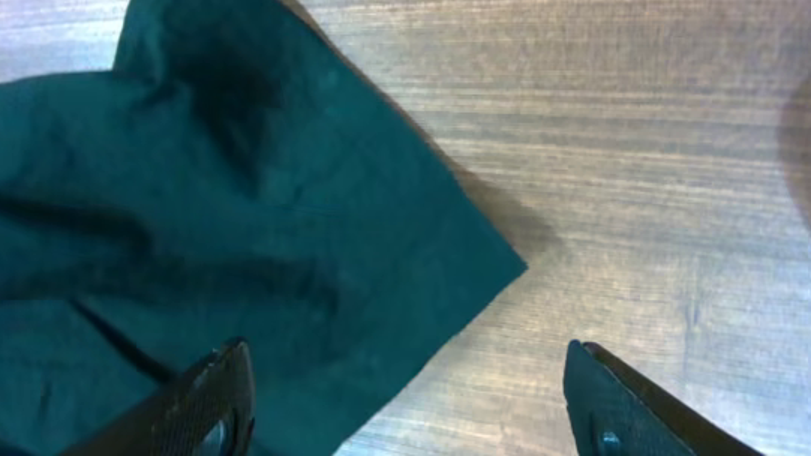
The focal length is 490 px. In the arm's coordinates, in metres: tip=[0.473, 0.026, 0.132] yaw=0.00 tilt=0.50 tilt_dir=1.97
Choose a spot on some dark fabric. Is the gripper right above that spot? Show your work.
Dark fabric: at (200, 198)
Going straight down, the gripper lands at: (481, 266)
Error right in the image ≈ -0.146 m
Error up in the image ≈ 0.031 m
Image right, in the arm's axes = (cos(yaw), sin(yaw)) = (cos(0.00), sin(0.00)) = (1.000, 0.000)
Image up, in the arm's axes = (-sin(yaw), cos(yaw)) = (0.000, 1.000)
Move = error right * image right + error up * image up = -0.146 * (1.000, 0.000) + 0.031 * (0.000, 1.000) = (-0.146, 0.031) m
New position = tip + move = (0.473, 0.026) + (-0.146, 0.031) = (0.327, 0.057) m
Length of the move = sqrt((-0.146)^2 + 0.031^2) = 0.149 m
Lined up (within 0.02 m)? 0.149 >= 0.02, so no
